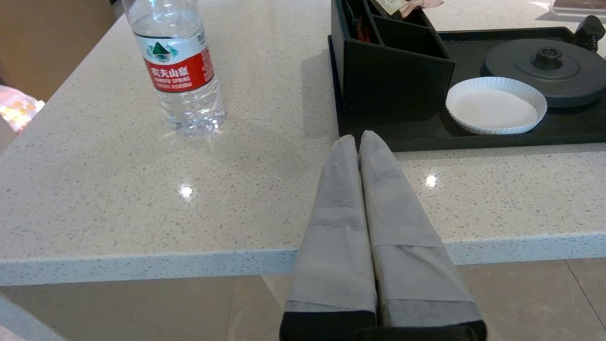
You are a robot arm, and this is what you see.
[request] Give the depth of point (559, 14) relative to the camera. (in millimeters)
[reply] 598mm
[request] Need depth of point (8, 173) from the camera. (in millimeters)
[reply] 398mm
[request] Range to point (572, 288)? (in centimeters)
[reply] 113.4cm
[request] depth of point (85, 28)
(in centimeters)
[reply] 251.8cm
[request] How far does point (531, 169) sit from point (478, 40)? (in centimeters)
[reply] 26.4cm
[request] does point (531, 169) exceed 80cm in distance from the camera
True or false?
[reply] False
